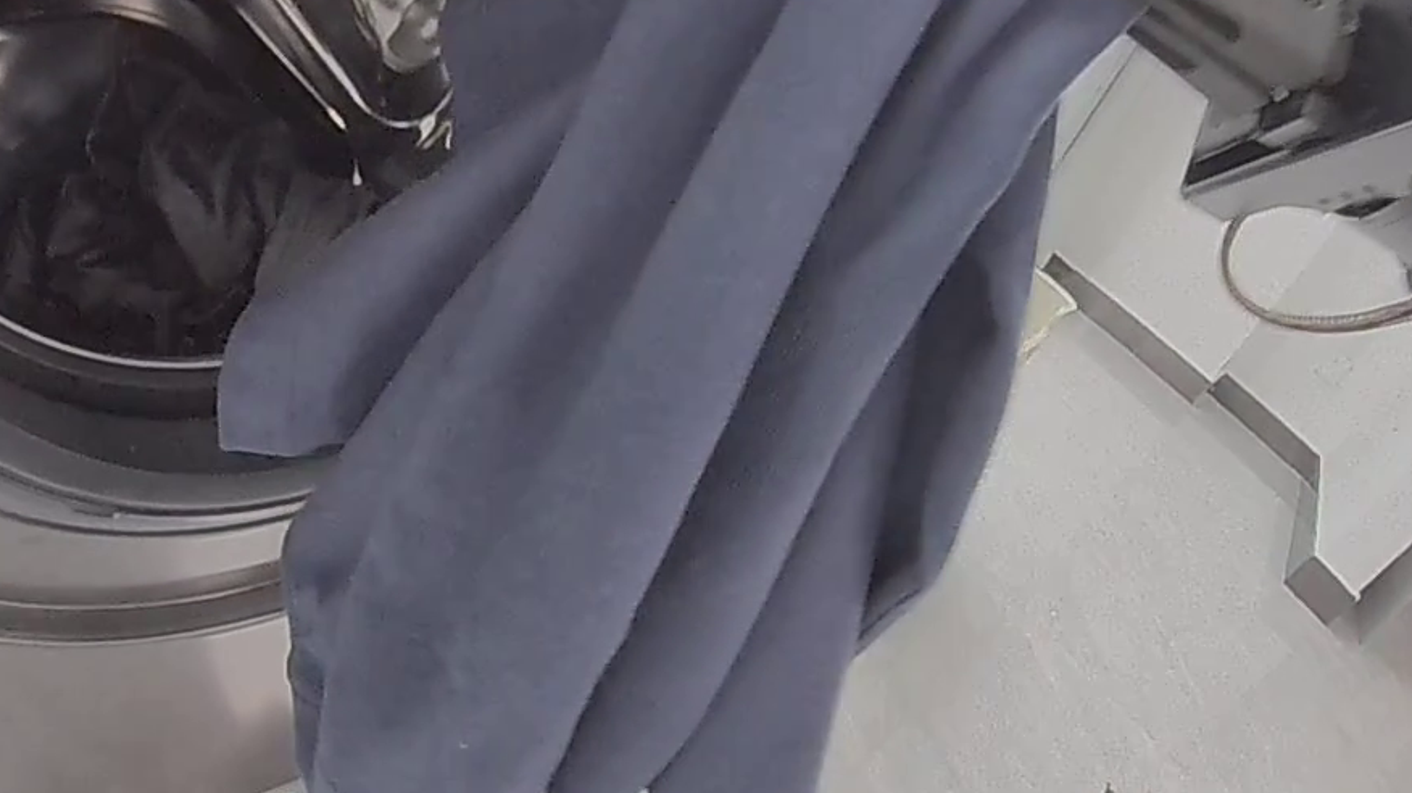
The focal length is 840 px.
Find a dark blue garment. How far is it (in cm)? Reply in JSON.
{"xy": [661, 379], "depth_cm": 16.4}
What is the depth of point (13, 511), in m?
0.240
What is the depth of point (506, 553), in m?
0.182
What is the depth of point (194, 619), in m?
0.335
